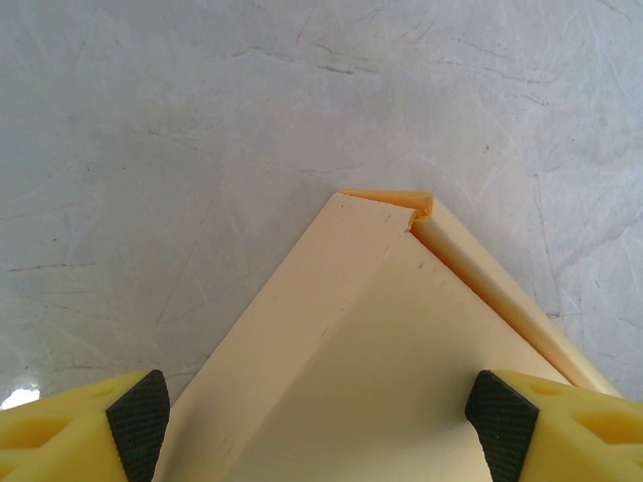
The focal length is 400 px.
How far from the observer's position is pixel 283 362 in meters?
0.080

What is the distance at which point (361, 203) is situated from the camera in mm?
97

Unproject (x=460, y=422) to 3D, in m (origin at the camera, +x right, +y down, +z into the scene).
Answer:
(0.034, 0.043, 0.093)

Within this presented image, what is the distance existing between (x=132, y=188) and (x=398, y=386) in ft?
0.247

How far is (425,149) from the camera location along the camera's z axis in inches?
4.68

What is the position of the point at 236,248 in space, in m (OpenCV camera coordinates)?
(-0.021, 0.002, 0.104)

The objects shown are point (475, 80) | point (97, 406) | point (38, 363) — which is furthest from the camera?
point (475, 80)

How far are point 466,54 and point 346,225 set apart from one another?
0.068m

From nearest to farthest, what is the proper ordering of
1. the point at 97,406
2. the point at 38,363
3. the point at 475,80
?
the point at 97,406 → the point at 38,363 → the point at 475,80

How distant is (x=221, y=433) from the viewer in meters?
0.082

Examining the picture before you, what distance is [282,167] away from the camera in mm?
105

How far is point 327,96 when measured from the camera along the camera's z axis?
4.14 inches

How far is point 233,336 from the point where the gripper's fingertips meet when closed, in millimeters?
27

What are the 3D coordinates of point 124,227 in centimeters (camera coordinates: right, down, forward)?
(-4.6, -0.4, 9.4)

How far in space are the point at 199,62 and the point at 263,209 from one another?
3.8 centimetres

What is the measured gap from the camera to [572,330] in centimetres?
15.9

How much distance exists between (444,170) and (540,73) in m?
0.048

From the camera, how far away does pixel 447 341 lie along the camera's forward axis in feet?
0.283

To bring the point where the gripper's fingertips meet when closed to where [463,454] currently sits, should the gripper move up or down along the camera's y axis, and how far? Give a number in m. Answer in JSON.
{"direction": "down", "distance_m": 0.017}

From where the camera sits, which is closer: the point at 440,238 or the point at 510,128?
the point at 440,238

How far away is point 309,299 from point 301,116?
0.049 meters

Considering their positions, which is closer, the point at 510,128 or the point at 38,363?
the point at 38,363

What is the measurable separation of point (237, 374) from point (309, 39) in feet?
0.277

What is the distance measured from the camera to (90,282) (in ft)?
0.307

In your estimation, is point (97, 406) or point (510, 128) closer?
point (97, 406)

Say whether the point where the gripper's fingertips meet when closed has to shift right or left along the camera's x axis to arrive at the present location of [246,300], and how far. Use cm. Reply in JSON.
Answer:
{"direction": "left", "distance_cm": 2.0}

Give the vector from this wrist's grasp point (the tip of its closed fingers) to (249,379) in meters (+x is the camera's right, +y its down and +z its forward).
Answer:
(-0.015, -0.005, -0.007)
